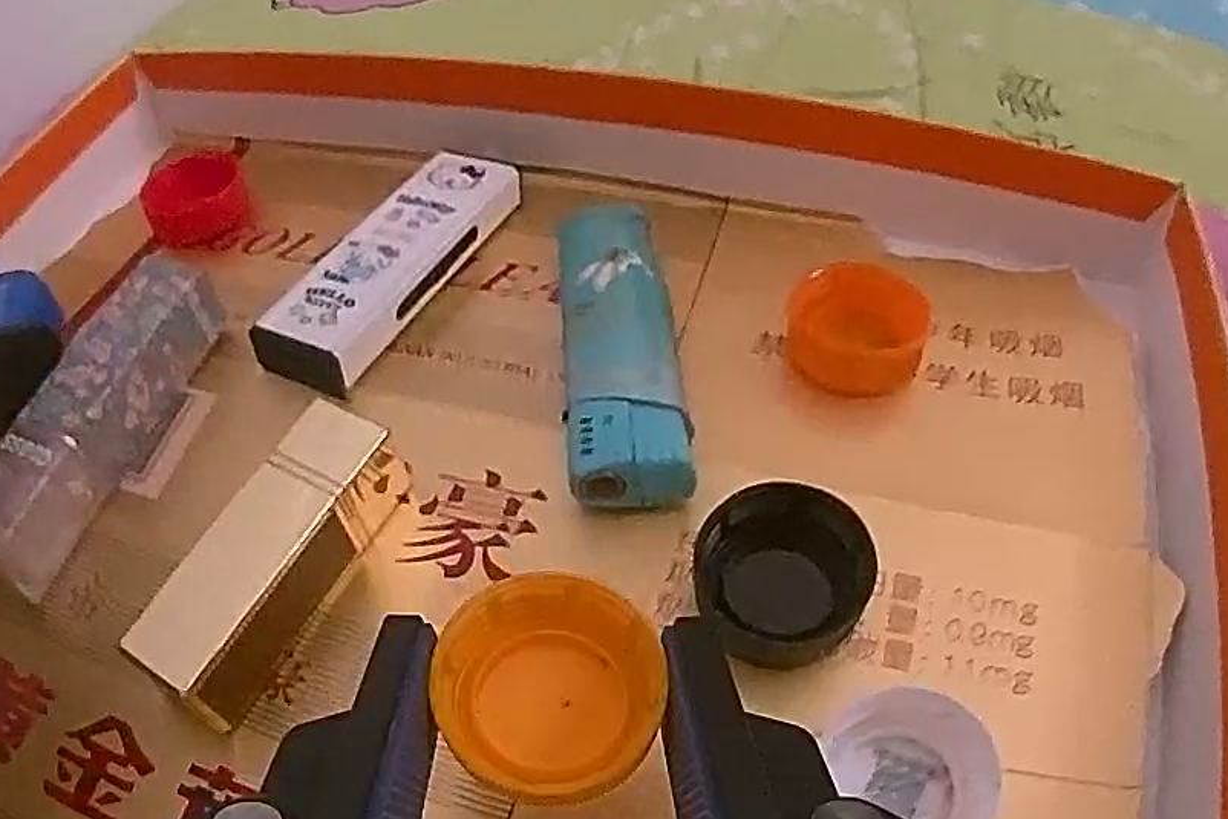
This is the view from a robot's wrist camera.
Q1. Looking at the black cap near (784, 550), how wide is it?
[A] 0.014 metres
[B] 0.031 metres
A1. [B] 0.031 metres

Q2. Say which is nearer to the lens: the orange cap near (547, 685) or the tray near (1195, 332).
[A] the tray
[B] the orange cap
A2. [B] the orange cap

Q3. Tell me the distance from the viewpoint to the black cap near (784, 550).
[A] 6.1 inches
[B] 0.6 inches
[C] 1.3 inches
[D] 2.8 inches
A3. [A] 6.1 inches

